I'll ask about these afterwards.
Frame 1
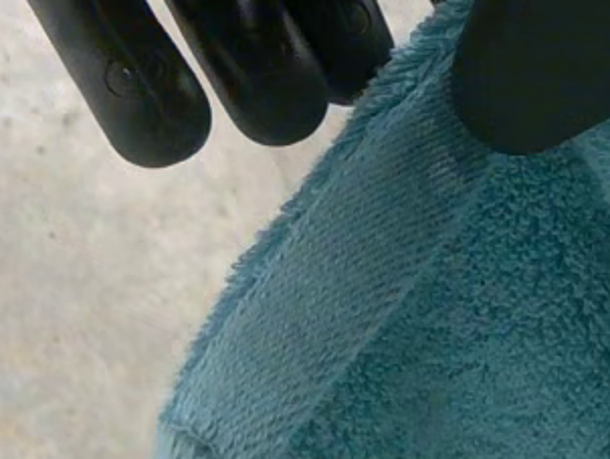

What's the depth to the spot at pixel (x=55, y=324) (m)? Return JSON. {"answer_m": 0.715}
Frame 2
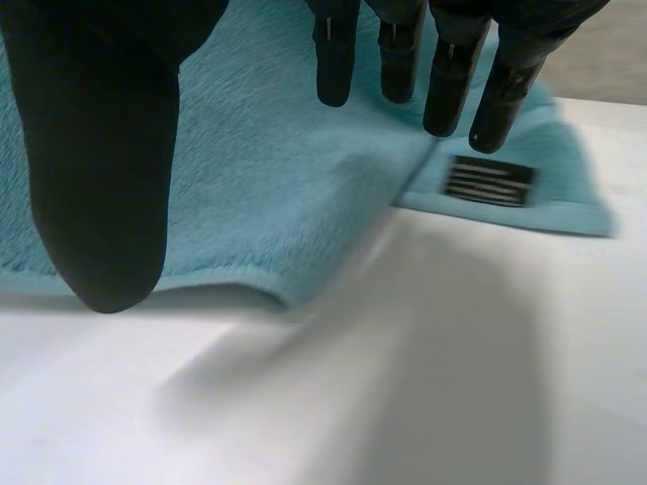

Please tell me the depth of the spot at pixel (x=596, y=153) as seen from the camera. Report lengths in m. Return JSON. {"answer_m": 0.391}
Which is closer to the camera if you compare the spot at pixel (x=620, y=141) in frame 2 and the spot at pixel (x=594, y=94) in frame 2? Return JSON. {"answer": "spot at pixel (x=620, y=141) in frame 2"}
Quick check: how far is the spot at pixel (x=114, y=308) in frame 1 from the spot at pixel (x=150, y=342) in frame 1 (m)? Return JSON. {"answer_m": 0.045}
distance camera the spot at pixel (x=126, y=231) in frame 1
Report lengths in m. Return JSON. {"answer_m": 0.741}
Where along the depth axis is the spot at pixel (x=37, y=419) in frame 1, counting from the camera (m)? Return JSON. {"answer_m": 0.695}
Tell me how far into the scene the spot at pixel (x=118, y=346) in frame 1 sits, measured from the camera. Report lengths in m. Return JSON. {"answer_m": 0.715}
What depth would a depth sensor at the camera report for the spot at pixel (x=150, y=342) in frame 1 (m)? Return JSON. {"answer_m": 0.718}
